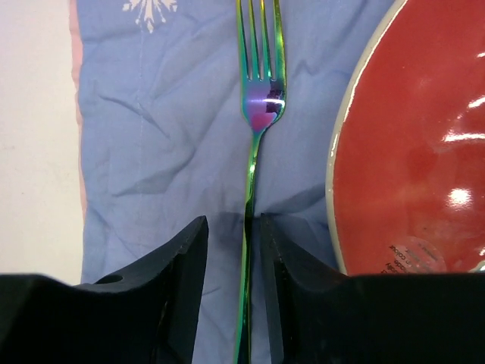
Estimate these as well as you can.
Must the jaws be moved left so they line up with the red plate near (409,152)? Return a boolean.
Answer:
False
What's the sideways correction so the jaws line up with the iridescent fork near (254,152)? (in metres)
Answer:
Right: 0.010 m
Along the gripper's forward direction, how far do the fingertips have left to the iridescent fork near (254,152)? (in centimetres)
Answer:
2.3 cm
